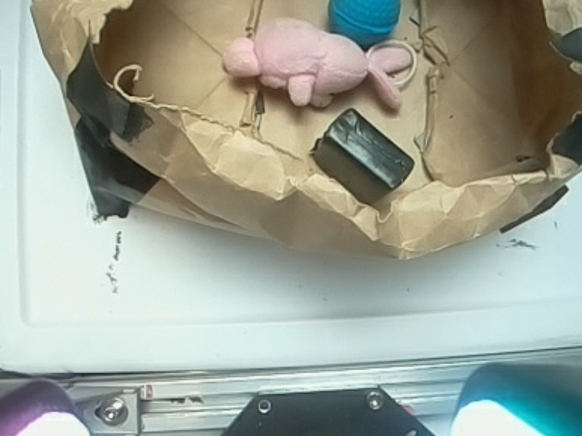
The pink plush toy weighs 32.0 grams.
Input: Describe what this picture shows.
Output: An open brown paper bag patched with black tape sits on a white surface, holding a pink plush toy, a blue textured ball and a black block, with part of the gripper visible along the bottom edge.
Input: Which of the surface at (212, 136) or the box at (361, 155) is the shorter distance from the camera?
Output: The surface at (212, 136)
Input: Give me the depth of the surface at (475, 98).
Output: 30.2 cm
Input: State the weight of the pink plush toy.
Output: 32.0 grams
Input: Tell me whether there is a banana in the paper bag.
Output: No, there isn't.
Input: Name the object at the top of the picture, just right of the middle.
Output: A blue textured ball
